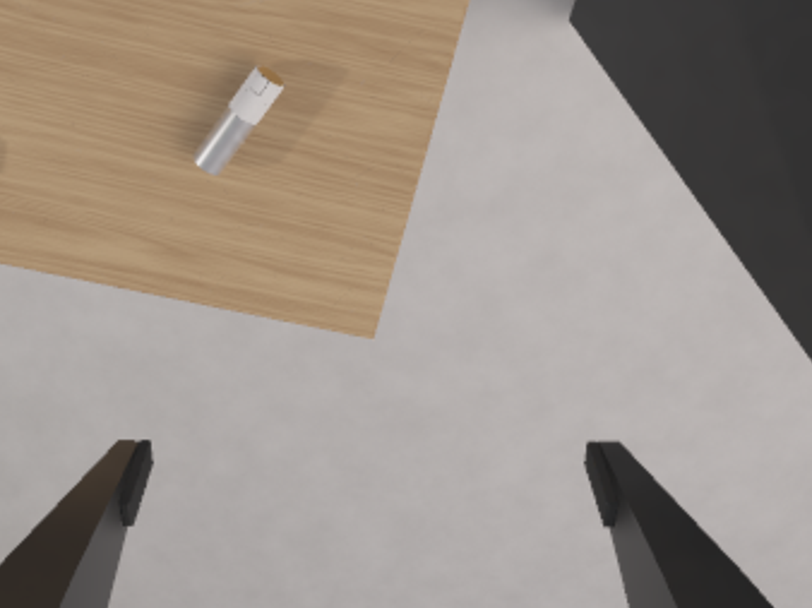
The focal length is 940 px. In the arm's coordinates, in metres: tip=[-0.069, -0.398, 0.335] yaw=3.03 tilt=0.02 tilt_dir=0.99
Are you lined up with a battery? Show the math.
Battery: at (239, 121)
Where the gripper would land: (374, 31)
Gap right in the image ≈ -0.057 m
Gap up in the image ≈ -0.034 m
Image right, in the arm's axes = (cos(yaw), sin(yaw)) = (cos(3.03), sin(3.03)) = (-0.994, 0.111)
Image up, in the arm's axes = (-sin(yaw), cos(yaw)) = (-0.111, -0.994)
Move = gap right * image right + gap up * image up = -0.057 * (-0.994, 0.111) + (-0.034) * (-0.111, -0.994) = (0.060, 0.027) m
Target = tip + move = (-0.069, -0.398) + (0.060, 0.027) = (-0.009, -0.371) m
Length of the move = sqrt(0.060^2 + 0.027^2) = 0.066 m
Lined up (within 0.02 m)? 0.066 >= 0.02, so no
